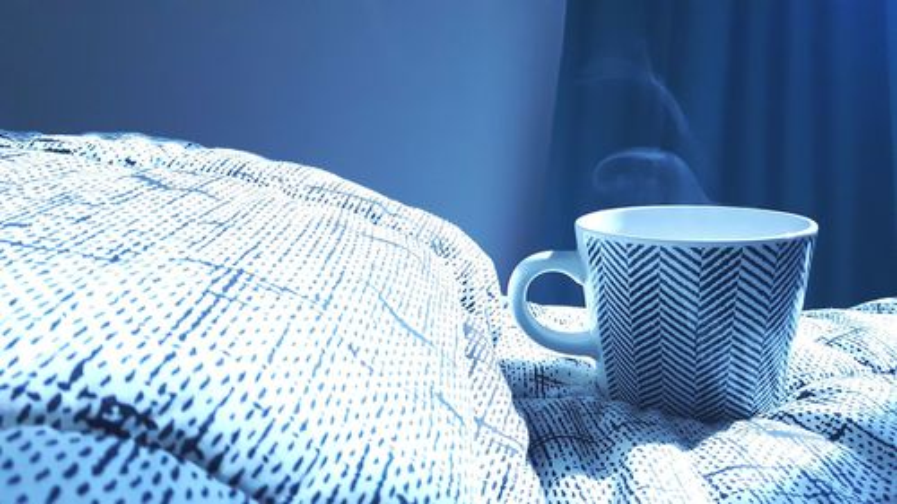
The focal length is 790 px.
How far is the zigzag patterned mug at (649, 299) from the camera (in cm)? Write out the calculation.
Opposite edges: (507, 296), (806, 296)
True size ≈ 11.4 cm
Size in the image = 806 - 507 = 299 px
Depth = focal length * true size / size in the image = 790 * 11.4 / 299 = 30.1 cm
